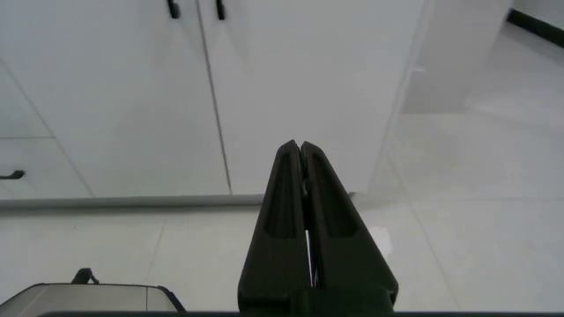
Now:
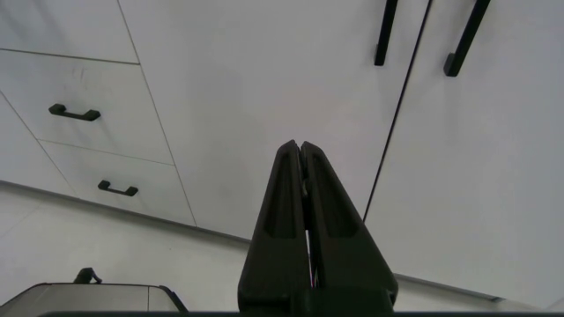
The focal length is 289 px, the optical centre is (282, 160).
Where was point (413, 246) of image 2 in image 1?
[258, 163]
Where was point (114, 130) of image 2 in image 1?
out of view
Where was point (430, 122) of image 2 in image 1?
[216, 55]
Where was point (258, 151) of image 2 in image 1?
[114, 106]
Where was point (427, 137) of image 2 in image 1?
[220, 67]
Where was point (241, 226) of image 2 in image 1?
[129, 185]
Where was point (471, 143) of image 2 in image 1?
[248, 66]
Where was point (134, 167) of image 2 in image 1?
[13, 149]
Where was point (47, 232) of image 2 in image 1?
out of view
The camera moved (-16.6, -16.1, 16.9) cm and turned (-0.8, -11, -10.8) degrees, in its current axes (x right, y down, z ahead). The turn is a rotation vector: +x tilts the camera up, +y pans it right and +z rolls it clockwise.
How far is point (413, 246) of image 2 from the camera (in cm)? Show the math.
Same point in image 1: (258, 163)
Lens distortion: small
Without the rotation = (258, 163) rotated by (0.8, 11, 10.8) degrees = (314, 160)
Shift in x = 314 - 413 = -99 px
Pixels from centre = 314 - 282 = 32 px
Depth = (focal length × move right - pixels from centre × move ahead) / shift = (289 × (-16.6) - 32 × 16.9) / (-99) = (-4797.4 - 540.8) / (-99) = -5338.2 / (-99) = 53.9 cm
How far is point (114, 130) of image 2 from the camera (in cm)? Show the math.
Same point in image 1: out of view, so can't triangulate
Depth by eye ≈ 56.4 cm
